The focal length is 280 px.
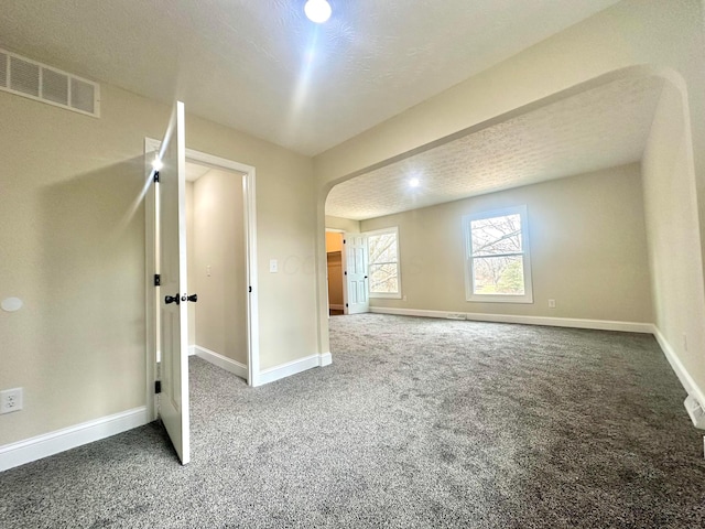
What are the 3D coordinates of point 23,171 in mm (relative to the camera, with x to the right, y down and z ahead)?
(-1839, -521, 1593)

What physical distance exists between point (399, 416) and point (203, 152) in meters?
2.48

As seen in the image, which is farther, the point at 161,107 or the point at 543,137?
the point at 543,137

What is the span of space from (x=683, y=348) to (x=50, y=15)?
4.59m

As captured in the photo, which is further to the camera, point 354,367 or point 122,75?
point 354,367

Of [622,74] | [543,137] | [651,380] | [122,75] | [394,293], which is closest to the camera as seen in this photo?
[622,74]

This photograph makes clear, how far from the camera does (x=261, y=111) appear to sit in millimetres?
2260

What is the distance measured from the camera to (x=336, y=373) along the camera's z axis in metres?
2.78

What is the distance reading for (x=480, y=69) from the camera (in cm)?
185

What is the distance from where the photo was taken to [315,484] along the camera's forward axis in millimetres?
1282

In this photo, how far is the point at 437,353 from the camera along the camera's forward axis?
331 cm

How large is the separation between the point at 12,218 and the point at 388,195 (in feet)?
14.7

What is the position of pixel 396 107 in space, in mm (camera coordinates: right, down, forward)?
(343, -1237, 2244)

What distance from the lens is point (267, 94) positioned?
2.05 m

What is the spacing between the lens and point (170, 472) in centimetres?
141

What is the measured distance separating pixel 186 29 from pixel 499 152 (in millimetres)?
3271

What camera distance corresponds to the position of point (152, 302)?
2.00 meters

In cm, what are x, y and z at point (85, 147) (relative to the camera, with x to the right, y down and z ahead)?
(-168, -74, 179)

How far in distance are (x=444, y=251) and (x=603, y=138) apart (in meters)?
3.04

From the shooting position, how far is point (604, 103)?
2.45 m

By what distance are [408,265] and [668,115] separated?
4561mm

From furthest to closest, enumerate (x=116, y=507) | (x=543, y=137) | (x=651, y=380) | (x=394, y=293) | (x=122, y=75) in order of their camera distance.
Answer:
(x=394, y=293)
(x=543, y=137)
(x=651, y=380)
(x=122, y=75)
(x=116, y=507)

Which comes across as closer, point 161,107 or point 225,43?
point 225,43
